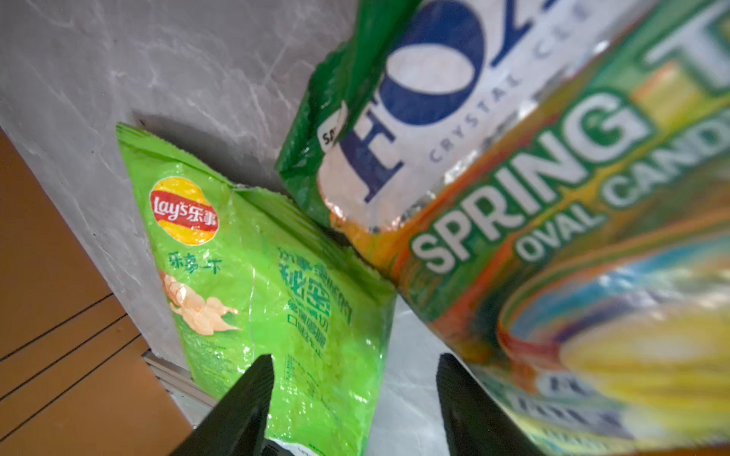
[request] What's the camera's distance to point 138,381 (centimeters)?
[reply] 38.4 centimeters
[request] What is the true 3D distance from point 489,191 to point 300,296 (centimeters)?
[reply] 10.4 centimeters
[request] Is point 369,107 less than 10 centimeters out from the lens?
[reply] yes
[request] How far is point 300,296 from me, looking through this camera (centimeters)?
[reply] 13.0 centimeters
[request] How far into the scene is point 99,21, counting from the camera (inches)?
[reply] 4.9 inches
